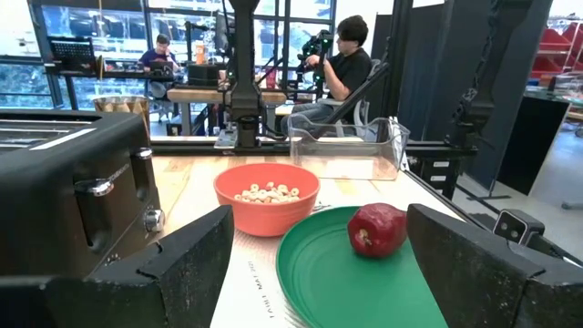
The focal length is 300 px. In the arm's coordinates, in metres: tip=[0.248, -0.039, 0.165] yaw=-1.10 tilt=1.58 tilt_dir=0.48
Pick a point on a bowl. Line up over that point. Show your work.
Bowl: pixel (264, 220)
Going straight down, the gripper lands: below the image
Offset right in the image ~ -0.043 m
Offset up in the image ~ 0.227 m
Image right, in the arm's axes = (cos(yaw), sin(yaw)) = (cos(-1.10), sin(-1.10)) = (0.454, -0.891)
Image up, in the arm's axes = (-sin(yaw), cos(yaw)) = (0.891, 0.454)
Move = offset right * image right + offset up * image up = -0.043 * (0.454, -0.891) + 0.227 * (0.891, 0.454) = (0.183, 0.141) m
New position = tip + move = (0.248, -0.039) + (0.183, 0.141) = (0.431, 0.102) m
Length of the move = sqrt(0.183**2 + 0.141**2) = 0.231 m
Lined up already (within 0.02 m)? 0.231 >= 0.02, so no
